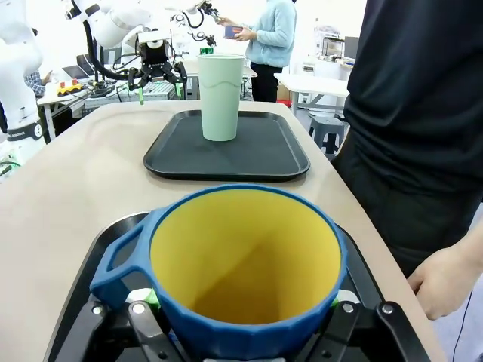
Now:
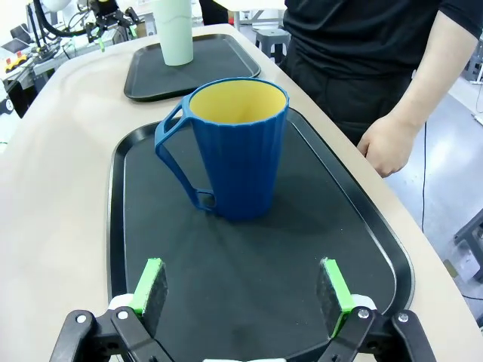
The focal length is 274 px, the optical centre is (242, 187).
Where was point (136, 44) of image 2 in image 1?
[179, 105]
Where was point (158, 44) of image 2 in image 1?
[200, 111]
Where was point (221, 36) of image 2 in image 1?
[273, 116]
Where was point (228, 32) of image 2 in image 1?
[281, 114]
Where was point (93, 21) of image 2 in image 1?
[139, 68]
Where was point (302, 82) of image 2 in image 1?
[356, 188]
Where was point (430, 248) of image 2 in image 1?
out of view
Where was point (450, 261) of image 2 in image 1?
out of view
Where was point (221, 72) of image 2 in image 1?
[262, 159]
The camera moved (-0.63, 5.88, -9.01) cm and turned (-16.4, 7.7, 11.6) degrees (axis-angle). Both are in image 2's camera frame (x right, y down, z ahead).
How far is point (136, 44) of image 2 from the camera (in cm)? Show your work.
Match in image 1: (179, 105)
Lens distortion: too large to triangulate
Estimated depth ≈ 73.1 cm
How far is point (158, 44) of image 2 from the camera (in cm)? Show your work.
Match in image 1: (200, 111)
Lens distortion: too large to triangulate
Estimated depth ≈ 66.0 cm
